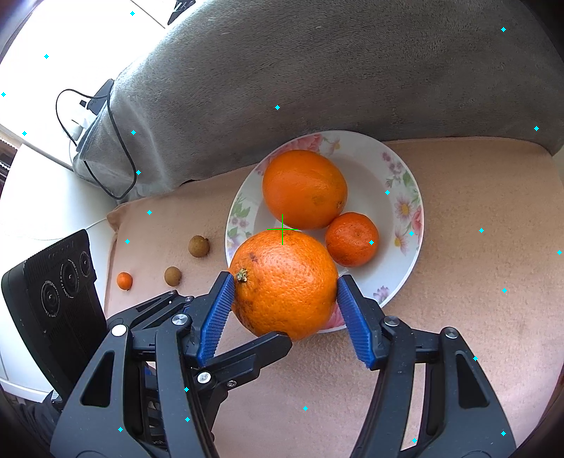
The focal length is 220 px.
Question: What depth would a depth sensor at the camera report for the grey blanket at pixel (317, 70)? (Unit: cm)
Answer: 11.7

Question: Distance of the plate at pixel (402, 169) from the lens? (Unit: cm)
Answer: 14.6

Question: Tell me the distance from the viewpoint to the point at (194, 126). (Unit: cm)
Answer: 16.9

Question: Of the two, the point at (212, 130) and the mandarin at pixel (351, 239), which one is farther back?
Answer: point at (212, 130)

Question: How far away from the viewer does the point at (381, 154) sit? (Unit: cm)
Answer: 16.0

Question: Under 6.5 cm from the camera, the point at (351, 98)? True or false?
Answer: false

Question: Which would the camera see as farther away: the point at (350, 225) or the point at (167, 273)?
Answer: point at (167, 273)

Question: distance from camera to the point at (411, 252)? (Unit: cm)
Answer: 12.7

